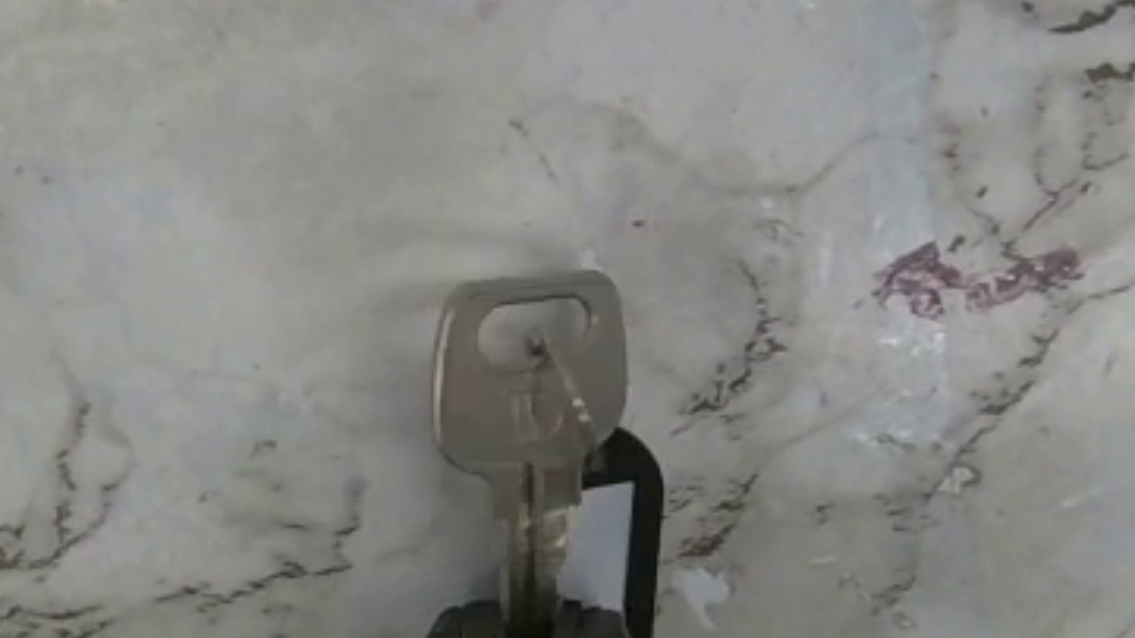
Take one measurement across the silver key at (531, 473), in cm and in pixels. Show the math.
Physical size ~ 4.1 cm
Opposite edges: (531, 278), (531, 633)
Size in pixels = 633 - 278 = 355 px
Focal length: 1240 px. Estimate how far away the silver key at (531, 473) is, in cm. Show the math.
Depth = focal length * physical size / size in pixels = 1240 * 4.1 / 355 = 14.3 cm
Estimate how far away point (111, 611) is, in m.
0.15
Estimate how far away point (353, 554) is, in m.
0.15
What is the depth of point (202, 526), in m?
0.14
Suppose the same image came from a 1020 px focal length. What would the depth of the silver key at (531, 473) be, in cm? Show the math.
Depth = focal length * physical size / size in pixels = 1020 * 4.1 / 355 = 11.8 cm
